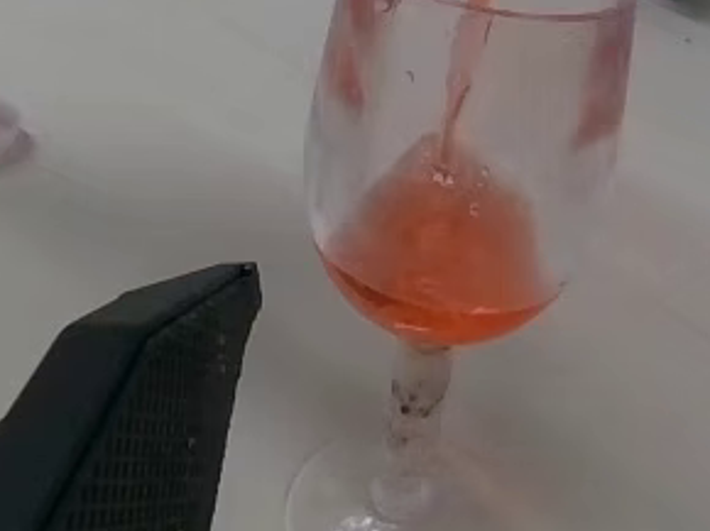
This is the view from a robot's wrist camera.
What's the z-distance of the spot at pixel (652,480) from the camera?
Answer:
0.306 meters
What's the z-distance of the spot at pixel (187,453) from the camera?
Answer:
0.085 meters
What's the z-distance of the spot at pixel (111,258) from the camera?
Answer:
0.368 meters
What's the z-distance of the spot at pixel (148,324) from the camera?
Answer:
0.082 meters
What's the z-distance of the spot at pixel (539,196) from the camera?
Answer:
0.193 meters
